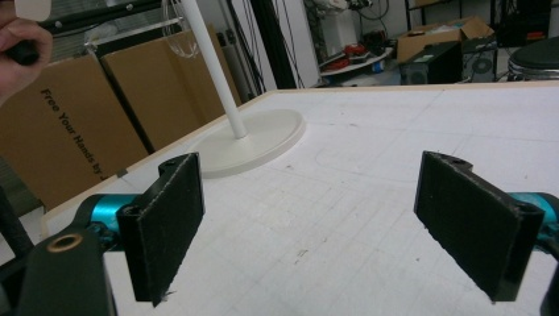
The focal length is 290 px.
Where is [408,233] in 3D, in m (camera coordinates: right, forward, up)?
(0.095, 0.212, -0.057)

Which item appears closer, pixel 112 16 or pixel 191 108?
pixel 112 16

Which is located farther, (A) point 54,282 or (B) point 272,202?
(B) point 272,202

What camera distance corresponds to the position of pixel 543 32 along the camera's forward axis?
6.811 feet

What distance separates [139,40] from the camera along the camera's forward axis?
1.927m

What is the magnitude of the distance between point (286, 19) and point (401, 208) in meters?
2.175

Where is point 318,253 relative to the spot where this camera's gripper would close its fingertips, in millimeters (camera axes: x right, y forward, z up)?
(21, 109, -68)

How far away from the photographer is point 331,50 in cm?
316.0

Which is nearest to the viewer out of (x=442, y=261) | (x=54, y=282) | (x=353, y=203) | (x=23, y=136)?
(x=54, y=282)

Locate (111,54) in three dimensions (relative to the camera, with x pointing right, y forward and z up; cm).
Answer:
(-99.8, 168.5, 60.9)

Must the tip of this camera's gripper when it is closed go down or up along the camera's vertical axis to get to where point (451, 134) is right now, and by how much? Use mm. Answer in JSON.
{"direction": "up", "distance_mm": 31}

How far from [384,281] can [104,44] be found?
2.174 metres

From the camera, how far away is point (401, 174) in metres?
0.274

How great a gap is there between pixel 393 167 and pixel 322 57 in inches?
122.52

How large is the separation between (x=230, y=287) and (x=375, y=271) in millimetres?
108

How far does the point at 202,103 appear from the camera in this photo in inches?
81.73

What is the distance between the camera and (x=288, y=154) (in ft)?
1.267

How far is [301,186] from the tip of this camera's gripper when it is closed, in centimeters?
20.0

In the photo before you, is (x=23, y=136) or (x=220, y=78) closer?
(x=220, y=78)

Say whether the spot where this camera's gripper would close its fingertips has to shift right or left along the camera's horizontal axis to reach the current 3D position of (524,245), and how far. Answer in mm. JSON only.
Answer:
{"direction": "right", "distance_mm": 43}

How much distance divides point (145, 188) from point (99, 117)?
157.3cm

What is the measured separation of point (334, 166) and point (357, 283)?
6.08 inches

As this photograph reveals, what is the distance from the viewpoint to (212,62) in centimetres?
40.9

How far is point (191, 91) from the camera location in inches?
79.34

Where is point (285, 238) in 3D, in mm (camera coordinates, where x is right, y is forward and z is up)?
(5, 247, -70)

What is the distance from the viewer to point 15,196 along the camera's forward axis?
2.076 m

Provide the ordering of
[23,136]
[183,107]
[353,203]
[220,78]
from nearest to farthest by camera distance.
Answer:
[353,203] → [220,78] → [23,136] → [183,107]
